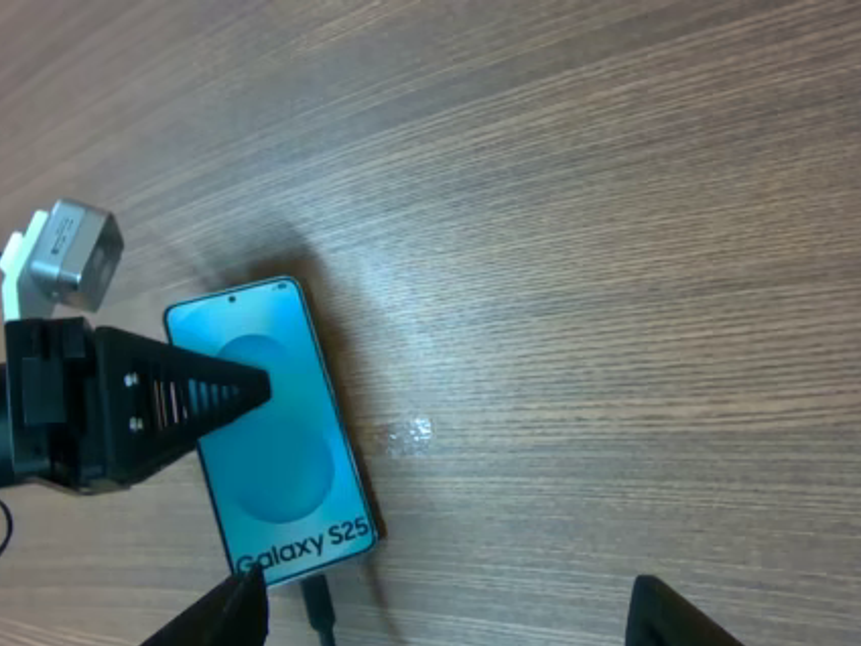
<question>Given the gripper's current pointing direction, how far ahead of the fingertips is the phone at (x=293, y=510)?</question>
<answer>~182 mm</answer>
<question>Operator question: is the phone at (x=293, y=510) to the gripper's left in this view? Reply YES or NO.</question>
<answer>YES</answer>
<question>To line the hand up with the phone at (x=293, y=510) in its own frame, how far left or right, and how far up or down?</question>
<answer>74 mm to the left / 121 mm down</answer>
